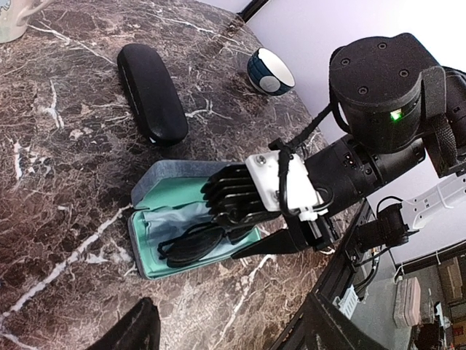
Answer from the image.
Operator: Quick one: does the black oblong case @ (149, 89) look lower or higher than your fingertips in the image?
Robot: higher
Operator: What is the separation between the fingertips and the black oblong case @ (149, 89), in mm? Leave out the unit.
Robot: 260
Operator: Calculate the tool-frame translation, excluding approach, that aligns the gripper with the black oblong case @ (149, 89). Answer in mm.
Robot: 96 left, then 69 up
